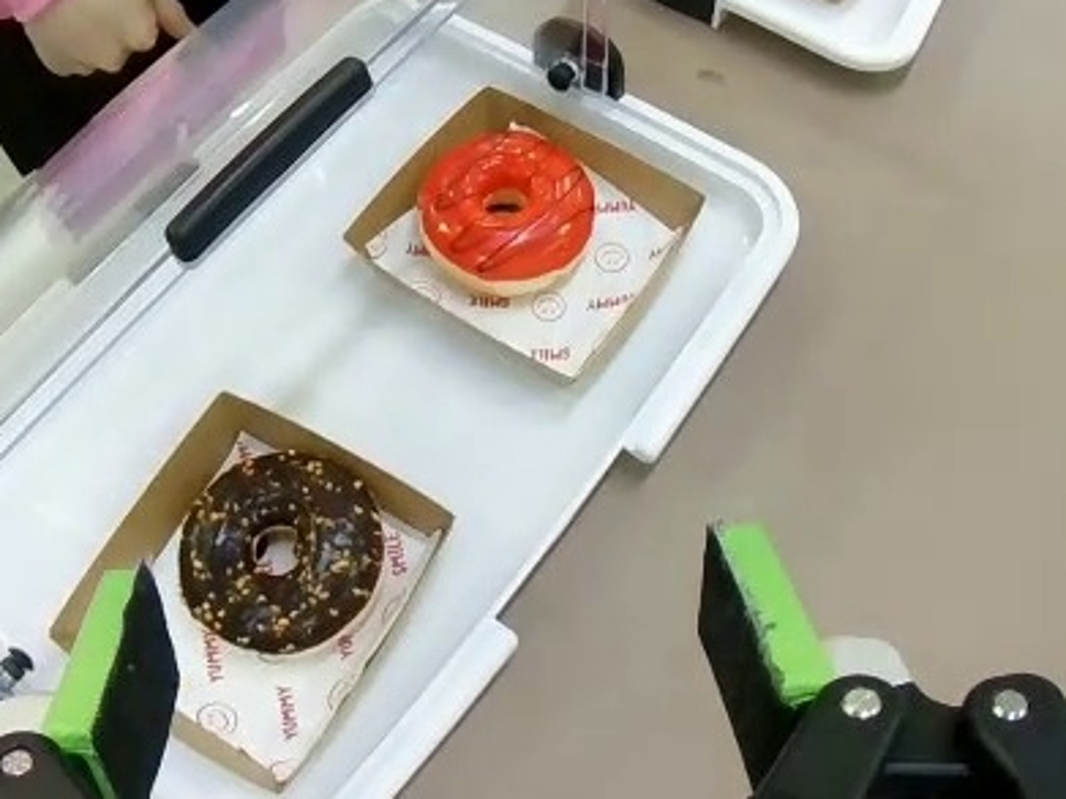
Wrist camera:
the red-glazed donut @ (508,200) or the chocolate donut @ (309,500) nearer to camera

chocolate donut

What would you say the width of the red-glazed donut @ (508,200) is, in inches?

3.6

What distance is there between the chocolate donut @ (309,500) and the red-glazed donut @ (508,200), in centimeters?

20.0

